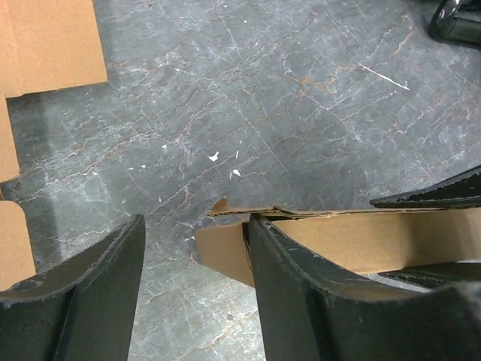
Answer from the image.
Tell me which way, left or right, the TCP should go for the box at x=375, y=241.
right
